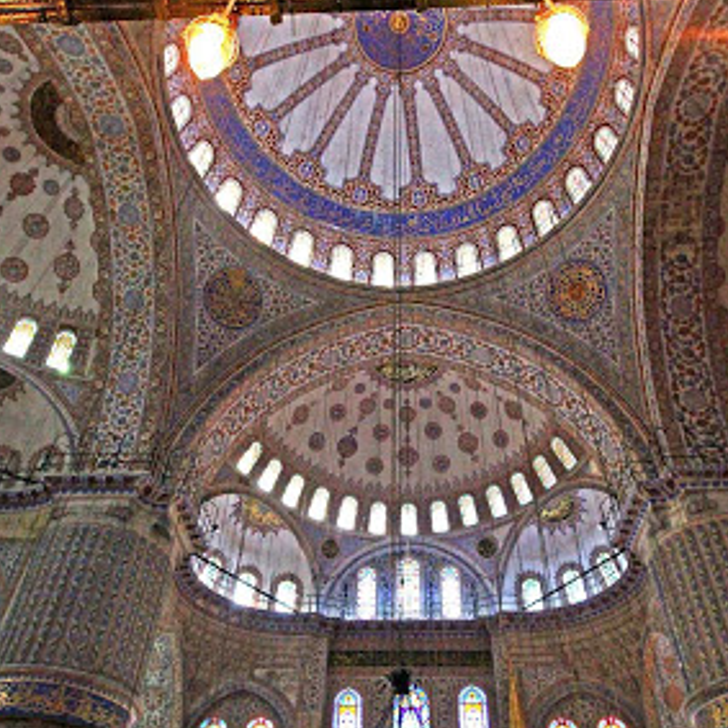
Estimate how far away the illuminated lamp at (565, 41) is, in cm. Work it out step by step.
Edges: (562, 4), (562, 70)
Physical span ≈ 36.6 cm
Span in the image = 70 − 4 = 66 px
Focal length ≈ 730 px
Depth = focal length × physical span / span in the image = 730 × 36.6 / 66 = 404.8 cm
